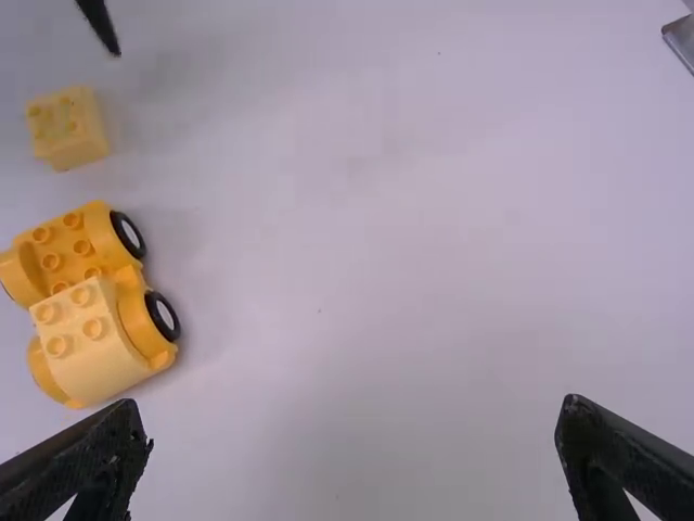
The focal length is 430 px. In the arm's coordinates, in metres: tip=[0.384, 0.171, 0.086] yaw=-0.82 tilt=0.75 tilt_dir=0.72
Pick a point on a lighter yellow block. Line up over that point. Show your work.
Lighter yellow block: pixel (66, 125)
Spot straight below the gripper: (346, 406)
Gap right in the picture ≈ -0.152 m
Gap up in the picture ≈ 0.148 m
Picture right, in the arm's axes = (cos(yaw), sin(yaw)) = (cos(-0.82), sin(-0.82)) = (0.682, -0.731)
Picture up, in the arm's axes = (-sin(yaw), cos(yaw)) = (0.731, 0.682)
Move = gap right · picture right + gap up · picture up = -0.152 · (0.682, -0.731) + 0.148 · (0.731, 0.682) = (0.005, 0.212) m
New position = tip + move = (0.384, 0.171) + (0.005, 0.212) = (0.389, 0.383) m
Distance to move = √(0.005² + 0.212²) = 0.212 m
Lined up before the move (within 0.02 m)? 0.212 ≥ 0.02, so no
